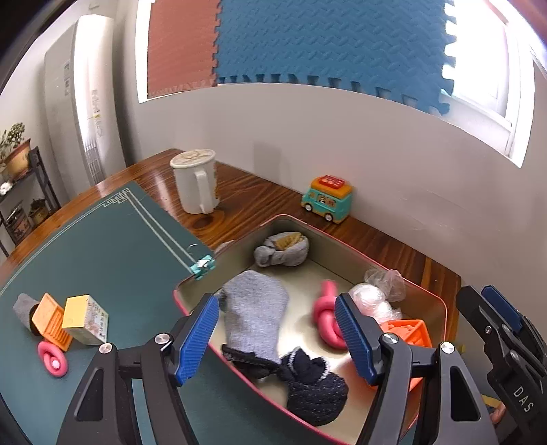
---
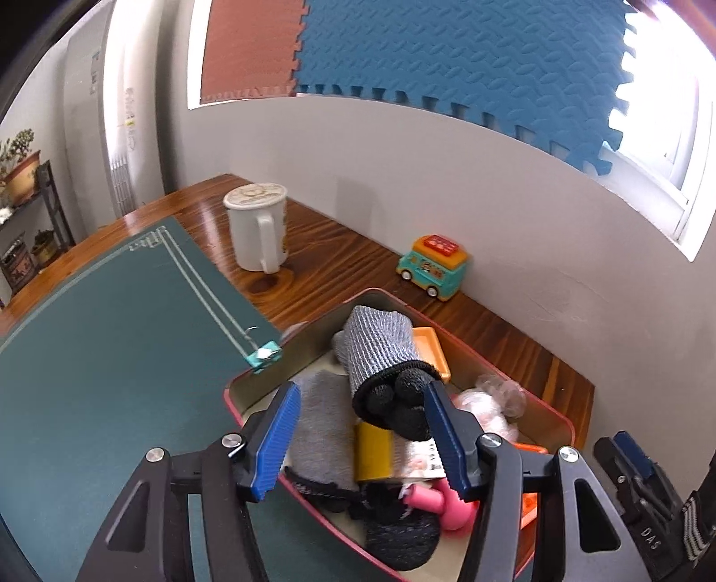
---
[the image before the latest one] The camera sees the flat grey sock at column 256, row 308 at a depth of 17.0 centimeters.
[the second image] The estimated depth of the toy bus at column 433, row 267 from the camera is 33.5 centimeters.
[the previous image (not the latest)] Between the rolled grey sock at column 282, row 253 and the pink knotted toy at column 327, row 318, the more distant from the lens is the rolled grey sock.
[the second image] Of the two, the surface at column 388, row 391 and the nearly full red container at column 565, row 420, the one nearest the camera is the surface at column 388, row 391.
